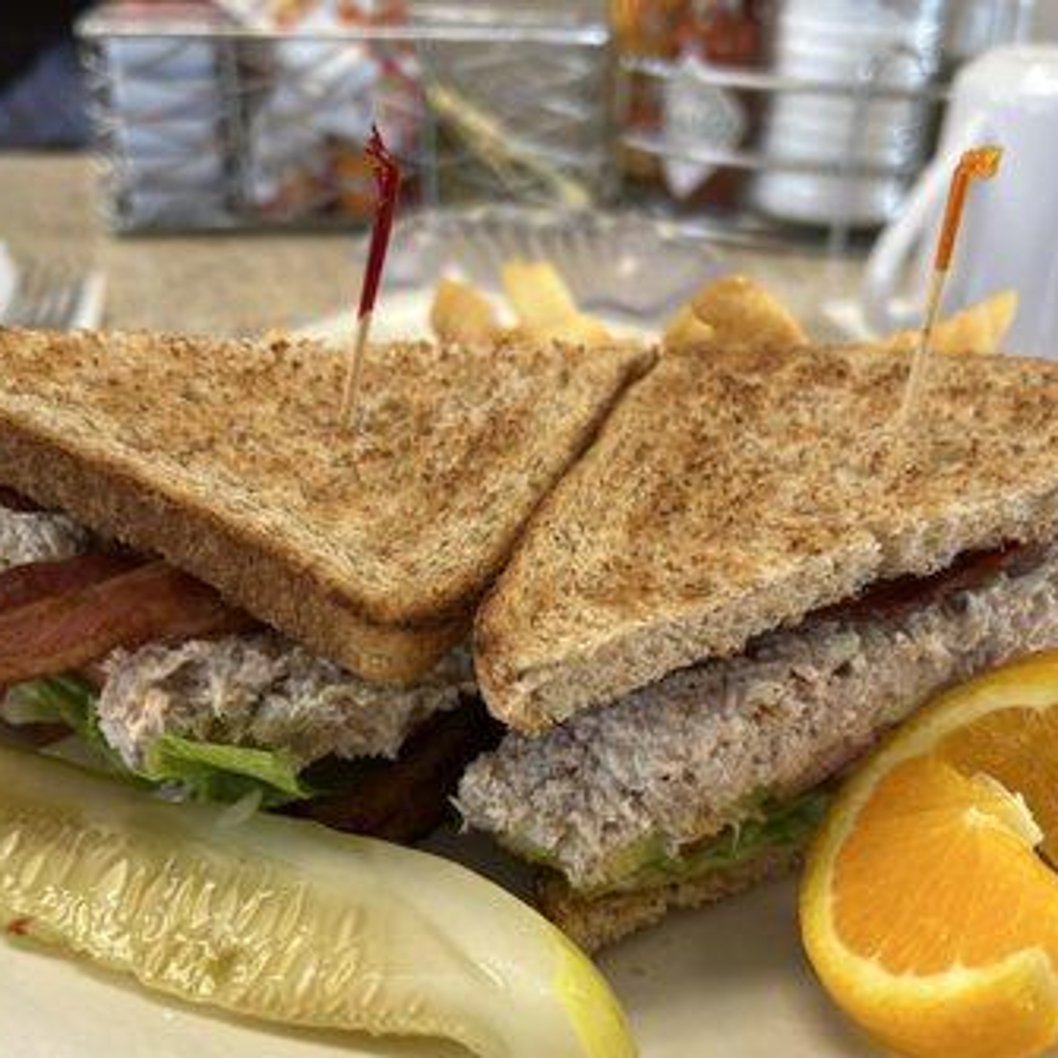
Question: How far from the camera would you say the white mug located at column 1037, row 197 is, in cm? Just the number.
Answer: 53.8

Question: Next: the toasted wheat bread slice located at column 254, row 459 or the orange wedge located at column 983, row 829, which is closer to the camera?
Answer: orange wedge

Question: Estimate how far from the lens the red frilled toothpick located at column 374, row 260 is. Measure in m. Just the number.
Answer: 0.352

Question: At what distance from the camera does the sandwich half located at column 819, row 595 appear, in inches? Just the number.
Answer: 13.3

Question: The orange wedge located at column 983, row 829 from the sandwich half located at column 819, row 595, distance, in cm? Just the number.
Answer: 5.0

